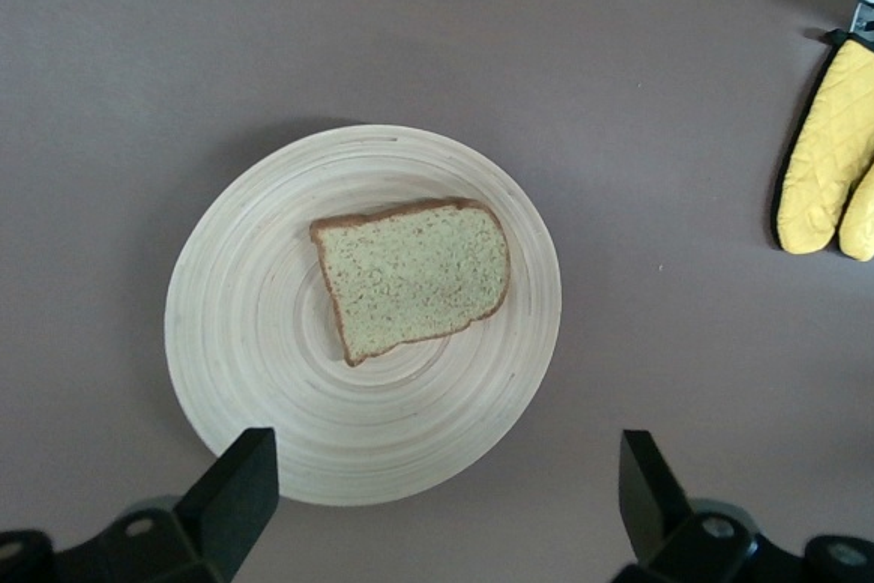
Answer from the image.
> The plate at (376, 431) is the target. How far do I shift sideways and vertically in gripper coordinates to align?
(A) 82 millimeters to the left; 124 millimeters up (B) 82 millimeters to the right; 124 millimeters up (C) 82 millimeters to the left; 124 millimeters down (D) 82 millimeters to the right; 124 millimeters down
C
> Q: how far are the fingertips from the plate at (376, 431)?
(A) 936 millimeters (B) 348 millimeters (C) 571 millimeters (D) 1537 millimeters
B
